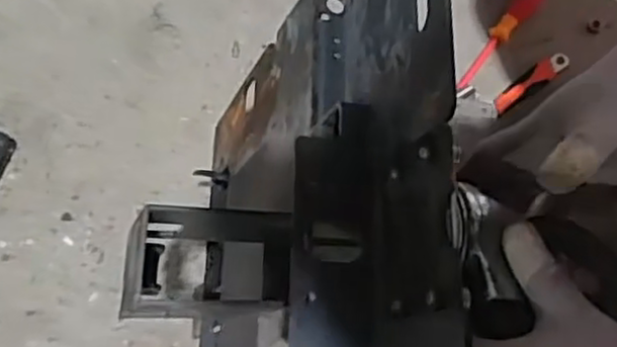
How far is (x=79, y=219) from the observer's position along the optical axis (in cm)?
92.2

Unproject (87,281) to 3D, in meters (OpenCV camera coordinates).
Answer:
(-0.261, 0.126, 0.902)

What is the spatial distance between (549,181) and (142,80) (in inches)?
28.70

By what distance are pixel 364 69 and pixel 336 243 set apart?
0.130 metres

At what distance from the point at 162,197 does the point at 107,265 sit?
101mm

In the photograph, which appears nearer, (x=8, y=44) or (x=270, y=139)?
(x=270, y=139)

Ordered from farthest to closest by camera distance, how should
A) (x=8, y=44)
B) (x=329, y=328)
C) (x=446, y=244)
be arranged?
(x=8, y=44), (x=329, y=328), (x=446, y=244)

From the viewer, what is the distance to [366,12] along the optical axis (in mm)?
504

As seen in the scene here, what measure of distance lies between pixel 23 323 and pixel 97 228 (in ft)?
0.436

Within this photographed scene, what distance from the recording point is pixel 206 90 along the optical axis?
3.124ft

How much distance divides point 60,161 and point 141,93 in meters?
0.131

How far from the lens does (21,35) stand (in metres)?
1.008

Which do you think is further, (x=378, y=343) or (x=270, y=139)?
(x=270, y=139)

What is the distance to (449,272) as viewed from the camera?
37.7 cm

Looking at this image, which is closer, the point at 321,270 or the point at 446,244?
the point at 446,244

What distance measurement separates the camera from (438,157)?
15.45 inches

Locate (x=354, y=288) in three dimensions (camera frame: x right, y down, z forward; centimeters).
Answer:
(2.8, 6.7, 43.1)

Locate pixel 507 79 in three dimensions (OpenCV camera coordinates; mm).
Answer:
(259, -122, 903)

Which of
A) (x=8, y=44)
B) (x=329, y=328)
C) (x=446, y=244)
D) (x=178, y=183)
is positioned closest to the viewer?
(x=446, y=244)

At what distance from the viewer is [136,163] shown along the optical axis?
3.073 ft

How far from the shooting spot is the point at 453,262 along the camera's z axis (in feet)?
1.241

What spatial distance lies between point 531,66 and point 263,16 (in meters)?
0.363

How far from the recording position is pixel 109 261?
0.906 m
